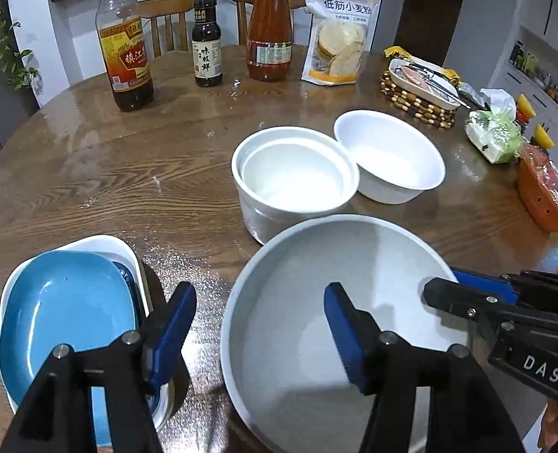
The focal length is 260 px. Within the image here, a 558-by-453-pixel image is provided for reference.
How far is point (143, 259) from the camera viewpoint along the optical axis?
7.15 inches

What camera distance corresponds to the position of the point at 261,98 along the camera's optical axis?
0.335 m

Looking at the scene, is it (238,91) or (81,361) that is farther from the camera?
(238,91)

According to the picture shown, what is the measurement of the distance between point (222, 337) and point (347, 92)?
0.413m

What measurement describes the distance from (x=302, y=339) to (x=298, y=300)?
0.088 feet

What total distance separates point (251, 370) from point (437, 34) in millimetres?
3384

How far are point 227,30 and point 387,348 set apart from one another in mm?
1445

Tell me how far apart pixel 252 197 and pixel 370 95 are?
36.5 cm

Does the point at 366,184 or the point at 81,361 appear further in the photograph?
the point at 366,184

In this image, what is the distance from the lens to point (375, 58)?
551mm

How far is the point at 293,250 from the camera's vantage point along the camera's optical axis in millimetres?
146

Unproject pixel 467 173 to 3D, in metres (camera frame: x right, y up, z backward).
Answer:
(0.275, 0.075, -0.294)

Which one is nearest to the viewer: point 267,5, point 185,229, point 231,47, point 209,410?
point 209,410

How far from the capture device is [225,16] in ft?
3.112

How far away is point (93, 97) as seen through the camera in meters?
0.337

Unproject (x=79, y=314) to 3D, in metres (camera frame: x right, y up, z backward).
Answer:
(-0.144, -0.066, -0.137)

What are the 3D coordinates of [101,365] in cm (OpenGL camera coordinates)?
(-5.6, -4.5, -5.8)

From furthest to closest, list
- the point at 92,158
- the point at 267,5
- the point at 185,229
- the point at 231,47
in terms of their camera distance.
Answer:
the point at 231,47 → the point at 267,5 → the point at 92,158 → the point at 185,229

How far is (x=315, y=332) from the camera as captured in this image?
158mm

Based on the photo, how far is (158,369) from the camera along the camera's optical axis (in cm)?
6.4

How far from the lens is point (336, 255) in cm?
15.8

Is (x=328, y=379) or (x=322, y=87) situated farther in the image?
(x=322, y=87)

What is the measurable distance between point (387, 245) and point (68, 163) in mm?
358
